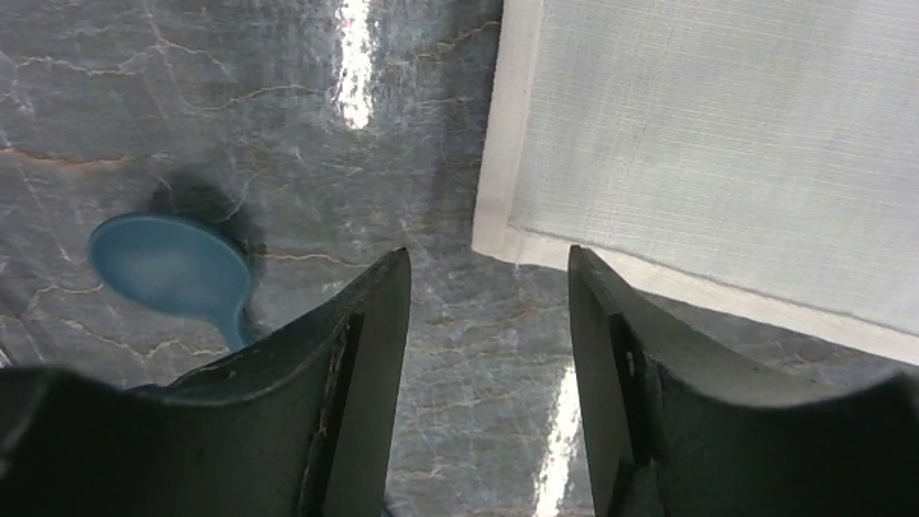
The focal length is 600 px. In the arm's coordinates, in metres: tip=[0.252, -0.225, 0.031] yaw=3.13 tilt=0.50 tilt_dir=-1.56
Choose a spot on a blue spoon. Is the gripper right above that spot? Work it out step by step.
Blue spoon: pixel (170, 264)
Going straight down, the gripper lands at: (489, 227)
Gap right in the image ≈ -0.088 m
Gap up in the image ≈ -0.006 m
Image right, in the arm's axes = (cos(yaw), sin(yaw)) = (cos(3.13), sin(3.13)) = (-1.000, 0.012)
Image up, in the arm's axes = (-sin(yaw), cos(yaw)) = (-0.012, -1.000)
Move = gap right * image right + gap up * image up = -0.088 * (-1.000, 0.012) + (-0.006) * (-0.012, -1.000) = (0.088, 0.005) m
Target = tip + move = (0.252, -0.225) + (0.088, 0.005) = (0.340, -0.220) m
Distance to move = sqrt(0.088^2 + 0.005^2) = 0.088 m
Lined up (within 0.02 m)? 0.088 >= 0.02, so no
